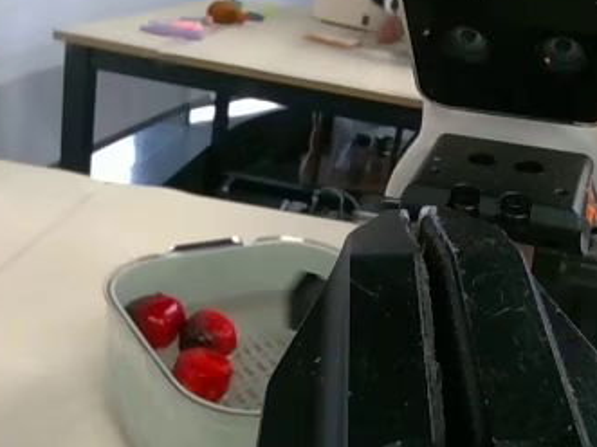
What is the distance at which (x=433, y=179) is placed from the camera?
14.6 cm

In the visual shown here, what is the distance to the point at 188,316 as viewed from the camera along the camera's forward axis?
0.43 meters

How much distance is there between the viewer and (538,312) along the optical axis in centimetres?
6.8

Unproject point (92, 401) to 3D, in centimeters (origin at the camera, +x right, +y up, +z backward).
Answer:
(-11.2, -9.7, -40.4)

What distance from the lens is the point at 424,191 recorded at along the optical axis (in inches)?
5.69

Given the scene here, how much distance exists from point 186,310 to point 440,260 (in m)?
0.36

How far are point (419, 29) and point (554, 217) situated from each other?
4.5 centimetres

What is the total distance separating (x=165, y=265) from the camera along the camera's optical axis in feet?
1.35

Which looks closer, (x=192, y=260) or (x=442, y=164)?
(x=442, y=164)

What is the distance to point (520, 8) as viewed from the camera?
0.12 metres

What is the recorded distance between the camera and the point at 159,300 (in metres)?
0.39

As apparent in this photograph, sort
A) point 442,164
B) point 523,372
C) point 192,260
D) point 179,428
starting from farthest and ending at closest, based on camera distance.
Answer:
point 192,260
point 179,428
point 442,164
point 523,372

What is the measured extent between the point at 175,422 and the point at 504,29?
238mm

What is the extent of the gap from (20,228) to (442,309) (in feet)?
1.88

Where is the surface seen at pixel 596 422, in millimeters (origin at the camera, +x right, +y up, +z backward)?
(25, -17, -60)

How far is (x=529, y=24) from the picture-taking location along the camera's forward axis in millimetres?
123

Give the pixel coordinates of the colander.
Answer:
[266, 364]

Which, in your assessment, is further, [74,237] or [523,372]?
[74,237]
